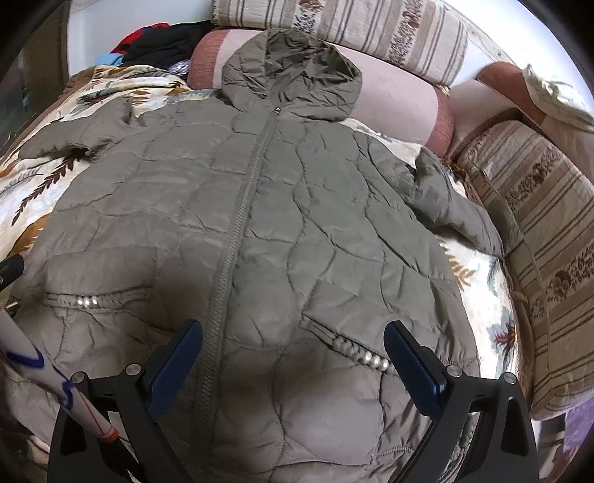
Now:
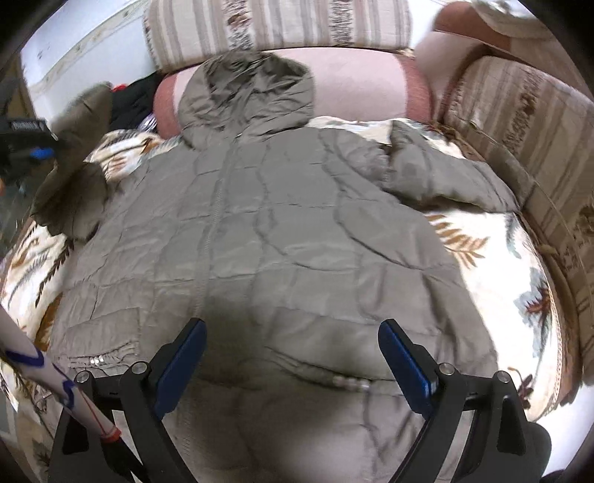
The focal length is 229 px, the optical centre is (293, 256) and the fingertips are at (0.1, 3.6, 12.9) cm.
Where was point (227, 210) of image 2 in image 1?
[265, 175]
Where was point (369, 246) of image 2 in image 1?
[392, 247]
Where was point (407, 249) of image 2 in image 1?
[423, 258]
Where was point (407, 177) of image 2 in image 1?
[429, 200]
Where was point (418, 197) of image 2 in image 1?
[433, 219]
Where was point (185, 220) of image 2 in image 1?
[218, 171]
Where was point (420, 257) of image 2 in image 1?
[431, 268]
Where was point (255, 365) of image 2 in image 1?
[293, 331]
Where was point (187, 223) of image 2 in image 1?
[220, 175]
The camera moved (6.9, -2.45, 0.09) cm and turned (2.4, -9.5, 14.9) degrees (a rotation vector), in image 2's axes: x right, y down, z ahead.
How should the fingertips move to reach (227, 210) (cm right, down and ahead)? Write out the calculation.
Same point in image 1: (265, 175)
Lens distortion: small
With the camera's turn undone = (265, 175) rotated by (-2.4, 9.5, -14.9) degrees = (285, 191)
Shift in x = 285 − 227 = 58 px
Pixels from centre = 285 − 293 = -8 px
Depth = (focal length × move right − pixels from centre × move ahead) / shift = (229 × 6.9 − (-8) × 0.09) / 58 = (1580.1 − (-0.72)) / 58 = 1580.82 / 58 = 27.3 cm
Right of the camera ≈ -8.3 cm
Down from the camera ≈ -5.8 cm
Offset = (right, down, depth) − fingertips = (-8.3, -5.8, 27.3) − (0.1, 3.6, 12.9) = (-8.4, -9.4, 14.4) cm
Between the fingers? no
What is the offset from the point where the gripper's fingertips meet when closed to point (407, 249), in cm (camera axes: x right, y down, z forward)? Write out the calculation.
Same point in image 1: (423, 258)
Lens distortion: too large to triangulate
Depth by eye ≈ 20.7 cm
Right of the camera ≈ 11.4 cm
Down from the camera ≈ -0.8 cm
Offset = (right, down, depth) − fingertips = (11.4, -0.8, 20.7) − (0.1, 3.6, 12.9) = (11.3, -4.4, 7.8) cm
Between the fingers? no
